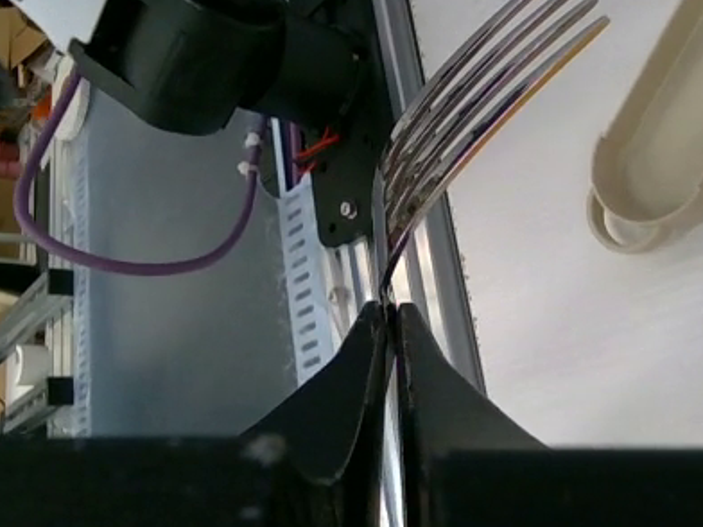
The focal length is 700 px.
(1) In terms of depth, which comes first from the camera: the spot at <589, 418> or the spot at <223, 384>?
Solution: The spot at <589, 418>
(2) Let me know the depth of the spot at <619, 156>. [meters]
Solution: 0.279 m
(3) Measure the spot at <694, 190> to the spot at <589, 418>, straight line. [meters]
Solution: 0.104 m
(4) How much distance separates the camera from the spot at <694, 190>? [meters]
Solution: 0.242 m
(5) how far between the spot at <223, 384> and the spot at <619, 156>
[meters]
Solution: 0.335 m
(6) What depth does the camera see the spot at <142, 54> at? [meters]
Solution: 0.337 m
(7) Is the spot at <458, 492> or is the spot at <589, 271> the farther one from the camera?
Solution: The spot at <589, 271>
